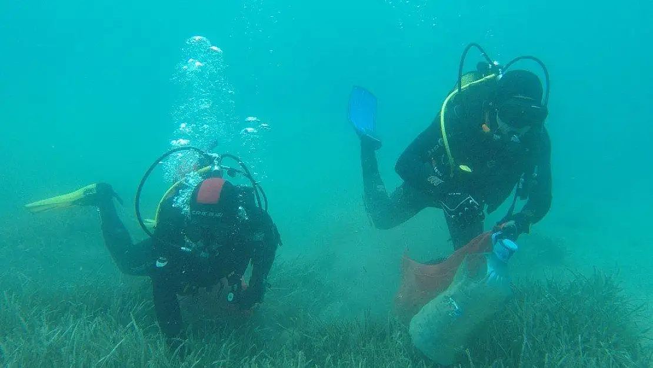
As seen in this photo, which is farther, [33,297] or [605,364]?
[33,297]

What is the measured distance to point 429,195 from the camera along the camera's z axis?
4512mm

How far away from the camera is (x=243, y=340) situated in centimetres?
357

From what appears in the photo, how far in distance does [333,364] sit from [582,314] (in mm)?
3064

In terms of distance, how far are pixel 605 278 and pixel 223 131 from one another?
45.8 m

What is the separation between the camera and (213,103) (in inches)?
1491

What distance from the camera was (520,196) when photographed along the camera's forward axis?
3998mm

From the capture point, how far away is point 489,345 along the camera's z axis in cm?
315

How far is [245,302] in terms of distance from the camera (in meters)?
3.15

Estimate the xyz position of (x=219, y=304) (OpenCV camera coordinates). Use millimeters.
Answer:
(-1256, 1419, 3789)

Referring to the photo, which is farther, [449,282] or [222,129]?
[222,129]

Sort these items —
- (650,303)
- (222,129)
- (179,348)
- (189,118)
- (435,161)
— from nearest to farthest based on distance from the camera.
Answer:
(179,348) → (435,161) → (650,303) → (189,118) → (222,129)

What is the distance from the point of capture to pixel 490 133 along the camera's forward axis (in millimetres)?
3463

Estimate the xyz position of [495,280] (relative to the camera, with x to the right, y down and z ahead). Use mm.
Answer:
(1507, 859, 2869)

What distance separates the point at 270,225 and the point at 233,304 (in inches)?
40.4

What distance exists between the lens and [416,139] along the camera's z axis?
4.29 m

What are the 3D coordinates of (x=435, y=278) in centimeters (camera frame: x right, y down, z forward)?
(127, 111, 377)

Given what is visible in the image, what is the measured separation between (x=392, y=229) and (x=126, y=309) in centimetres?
721

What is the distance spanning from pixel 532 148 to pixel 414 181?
4.39ft

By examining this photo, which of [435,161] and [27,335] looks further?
[435,161]

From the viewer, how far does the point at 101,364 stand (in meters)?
2.46

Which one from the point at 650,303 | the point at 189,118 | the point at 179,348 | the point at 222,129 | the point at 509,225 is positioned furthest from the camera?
the point at 222,129

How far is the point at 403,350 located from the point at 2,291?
5.21 metres
